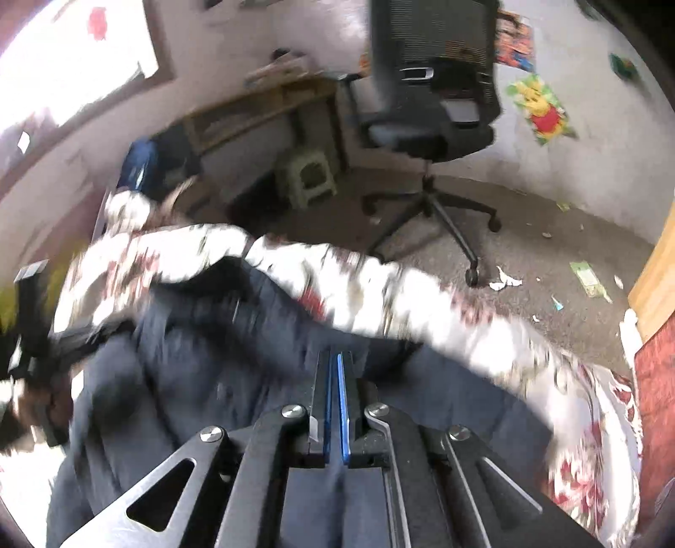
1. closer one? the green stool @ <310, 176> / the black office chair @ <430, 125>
the black office chair
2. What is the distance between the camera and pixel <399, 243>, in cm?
approx. 106.1 centimeters
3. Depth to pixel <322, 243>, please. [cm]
approx. 113.5 centimeters
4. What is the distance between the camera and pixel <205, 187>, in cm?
approx. 63.7 centimeters
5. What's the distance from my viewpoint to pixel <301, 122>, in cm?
approx. 146.1 centimeters
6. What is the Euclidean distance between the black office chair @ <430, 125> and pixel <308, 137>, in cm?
approx. 124.4 centimeters
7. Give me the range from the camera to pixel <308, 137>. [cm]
approx. 154.2 centimeters
